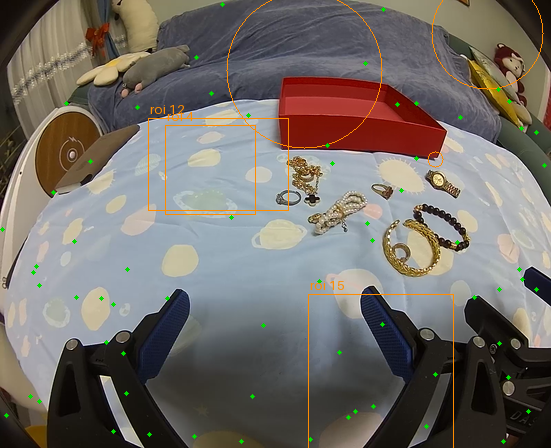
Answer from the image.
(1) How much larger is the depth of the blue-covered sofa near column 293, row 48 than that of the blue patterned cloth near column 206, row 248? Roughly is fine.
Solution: about 628 mm
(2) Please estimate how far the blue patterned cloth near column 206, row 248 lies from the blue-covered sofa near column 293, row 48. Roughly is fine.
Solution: about 1161 mm
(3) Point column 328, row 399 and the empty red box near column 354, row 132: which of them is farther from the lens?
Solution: the empty red box near column 354, row 132
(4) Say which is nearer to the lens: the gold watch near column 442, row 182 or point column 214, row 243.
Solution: point column 214, row 243
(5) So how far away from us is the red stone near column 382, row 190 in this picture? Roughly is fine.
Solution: about 201 mm
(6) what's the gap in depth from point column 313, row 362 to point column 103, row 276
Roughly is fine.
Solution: about 41 mm
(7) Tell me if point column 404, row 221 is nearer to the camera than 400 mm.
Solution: yes
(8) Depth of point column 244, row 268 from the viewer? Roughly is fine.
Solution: about 160 mm
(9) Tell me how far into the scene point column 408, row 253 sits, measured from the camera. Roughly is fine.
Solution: about 157 mm
